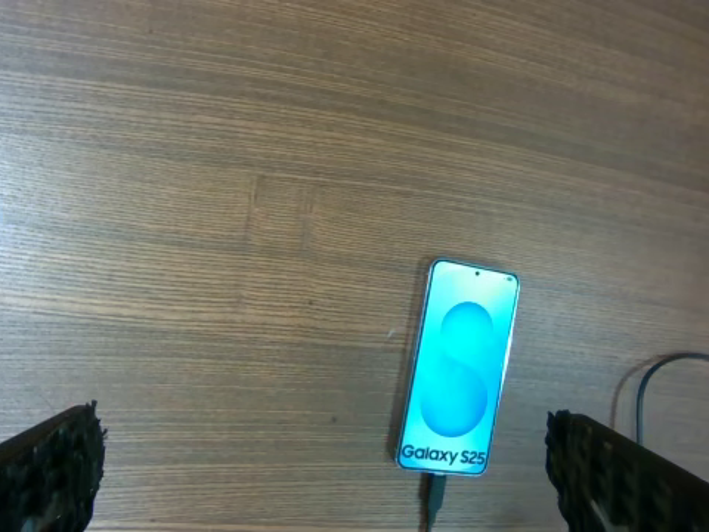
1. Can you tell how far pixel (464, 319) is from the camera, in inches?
13.3 in
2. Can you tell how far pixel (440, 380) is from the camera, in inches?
13.1 in
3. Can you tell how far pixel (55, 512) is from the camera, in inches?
3.1 in
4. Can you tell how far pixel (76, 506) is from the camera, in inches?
3.3 in
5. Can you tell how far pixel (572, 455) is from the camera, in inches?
3.6 in
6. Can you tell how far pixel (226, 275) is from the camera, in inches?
11.7 in
